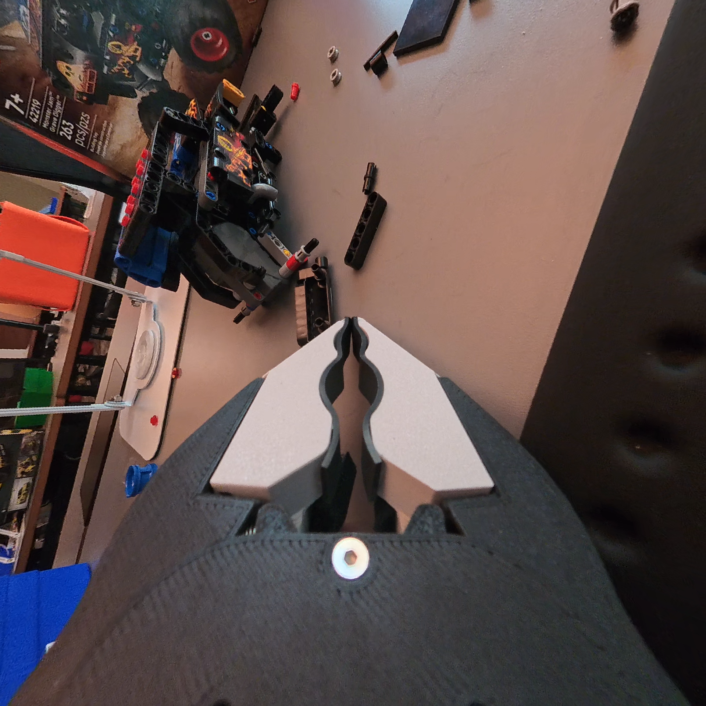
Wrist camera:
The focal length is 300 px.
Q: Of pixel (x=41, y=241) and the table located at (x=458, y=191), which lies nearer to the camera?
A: the table located at (x=458, y=191)
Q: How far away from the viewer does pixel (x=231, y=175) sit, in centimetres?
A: around 16.3 centimetres
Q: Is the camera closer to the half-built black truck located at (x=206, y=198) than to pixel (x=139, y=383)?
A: yes
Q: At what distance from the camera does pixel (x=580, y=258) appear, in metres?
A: around 0.097 metres
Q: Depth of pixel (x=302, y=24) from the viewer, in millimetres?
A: around 249 millimetres
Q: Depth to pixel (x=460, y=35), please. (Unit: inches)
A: around 5.6 inches
